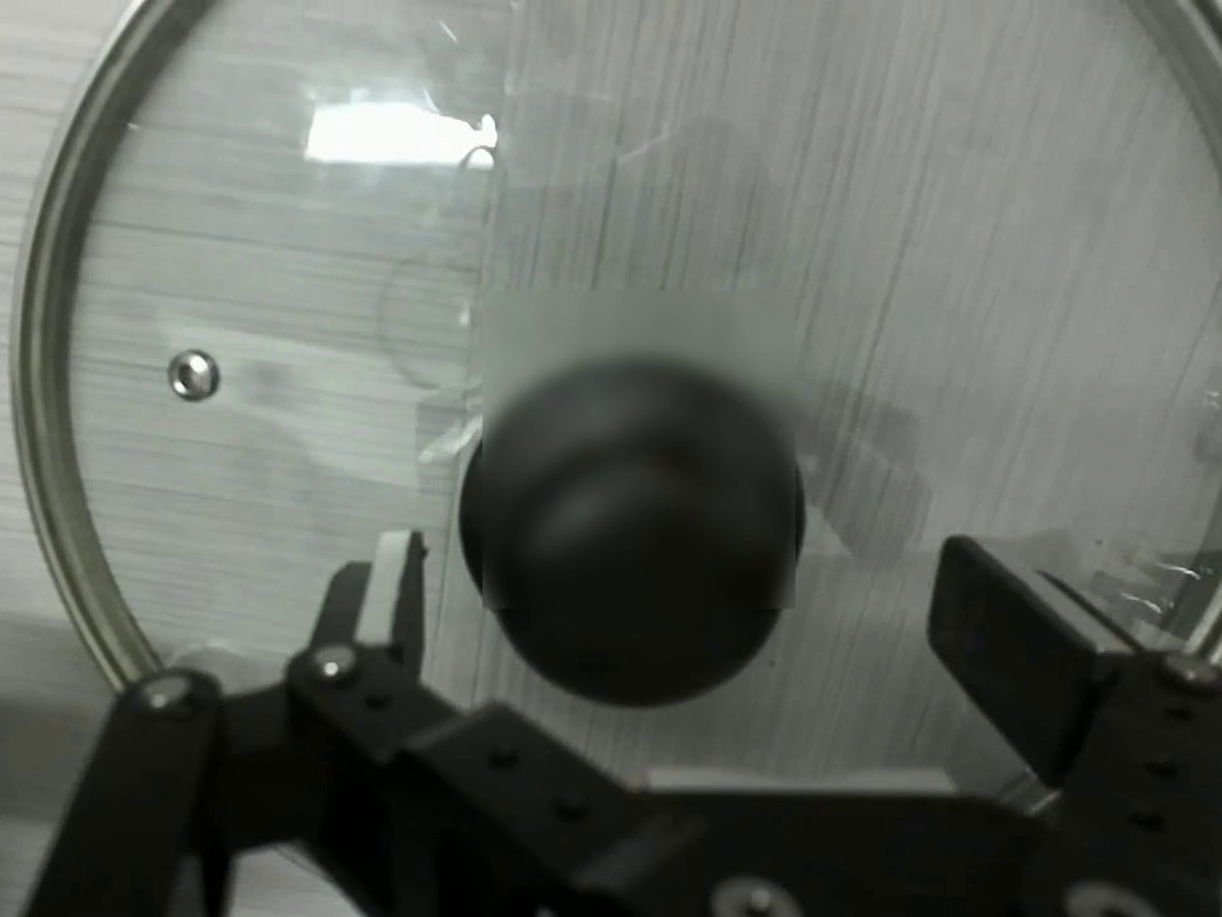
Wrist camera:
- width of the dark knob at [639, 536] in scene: 6.2 cm
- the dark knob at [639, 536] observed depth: 15.4 cm
